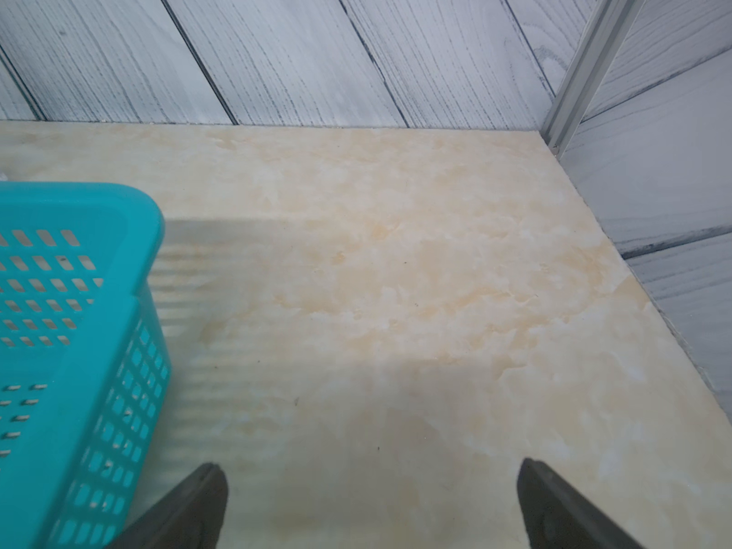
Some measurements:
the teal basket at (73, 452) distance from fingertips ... 8.3 cm
